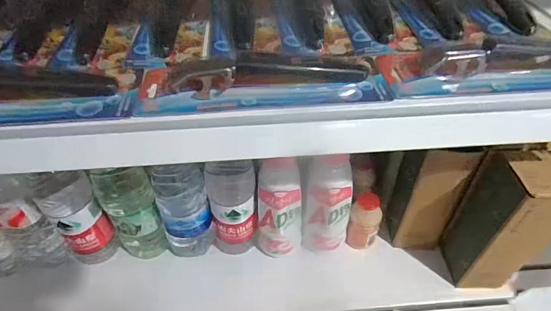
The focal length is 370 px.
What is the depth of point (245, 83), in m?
0.31
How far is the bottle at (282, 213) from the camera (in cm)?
48.8
